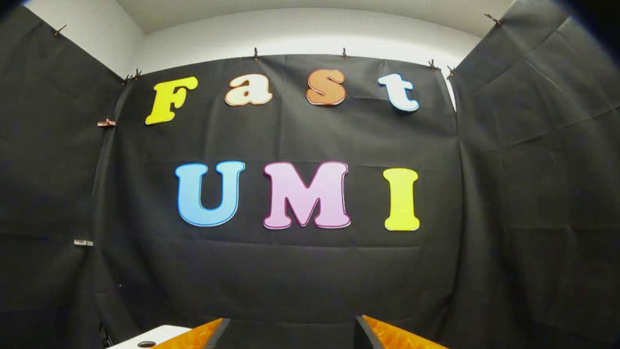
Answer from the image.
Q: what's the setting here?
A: An indoor space enclosed by black cloth
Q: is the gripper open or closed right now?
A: It's open, with a wide gap between the two fingers.
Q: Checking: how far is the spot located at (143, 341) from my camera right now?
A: 410 mm
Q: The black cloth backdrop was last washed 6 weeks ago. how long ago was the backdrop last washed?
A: 6 weeks ago
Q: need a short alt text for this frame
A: Colorful cutout letters on a black cloth backdrop, seen from above a gripper's two fingers.
